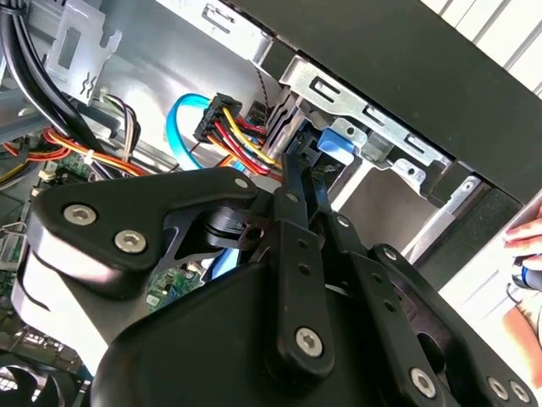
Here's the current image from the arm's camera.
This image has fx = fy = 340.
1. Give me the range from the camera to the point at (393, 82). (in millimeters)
approximately 126 millimeters
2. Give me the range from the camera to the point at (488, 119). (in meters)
approximately 0.132 meters
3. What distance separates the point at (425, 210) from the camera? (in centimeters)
approximately 16.9 centimeters
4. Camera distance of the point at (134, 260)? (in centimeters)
approximately 6.8 centimeters
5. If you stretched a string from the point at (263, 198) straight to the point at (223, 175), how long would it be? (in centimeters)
approximately 1.7 centimeters
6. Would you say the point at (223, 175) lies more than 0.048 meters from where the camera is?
yes
